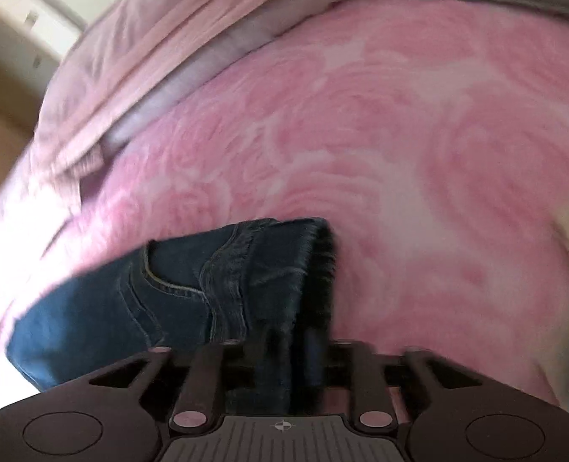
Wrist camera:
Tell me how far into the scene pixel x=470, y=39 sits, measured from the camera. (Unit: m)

About 0.193 m.

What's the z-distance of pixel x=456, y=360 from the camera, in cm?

About 11.8 cm.

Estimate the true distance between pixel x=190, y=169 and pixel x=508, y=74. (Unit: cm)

About 30.1 cm.

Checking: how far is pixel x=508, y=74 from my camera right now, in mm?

About 161 mm.

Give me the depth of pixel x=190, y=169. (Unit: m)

About 0.315 m.

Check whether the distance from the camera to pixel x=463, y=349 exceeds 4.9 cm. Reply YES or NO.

YES.

